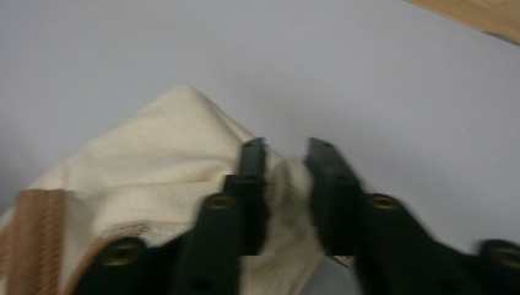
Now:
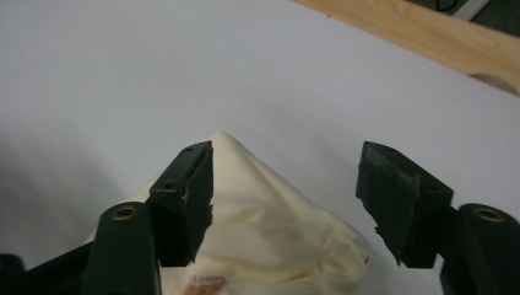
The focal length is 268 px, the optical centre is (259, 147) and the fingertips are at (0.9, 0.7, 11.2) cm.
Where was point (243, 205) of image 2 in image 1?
[206, 164]
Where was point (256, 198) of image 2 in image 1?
[223, 156]
